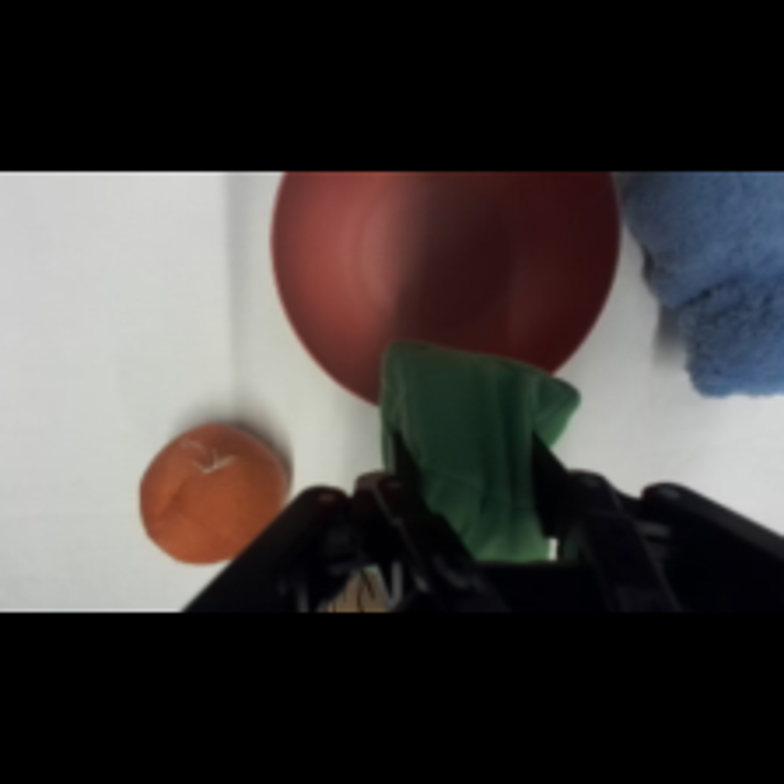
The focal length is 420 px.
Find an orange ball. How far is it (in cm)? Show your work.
Location: (215, 491)
Opposite edges: (160, 545), (261, 443)
Size in the image = √((261 - 160)² + (545 - 443)²) = 144 px
Real size ≈ 8.8 cm
Depth = focal length · real size / size in the image = 420 · 8.8 / 144 = 25.7 cm
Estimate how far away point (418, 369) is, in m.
0.16
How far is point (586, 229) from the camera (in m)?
0.23
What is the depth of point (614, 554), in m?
0.08
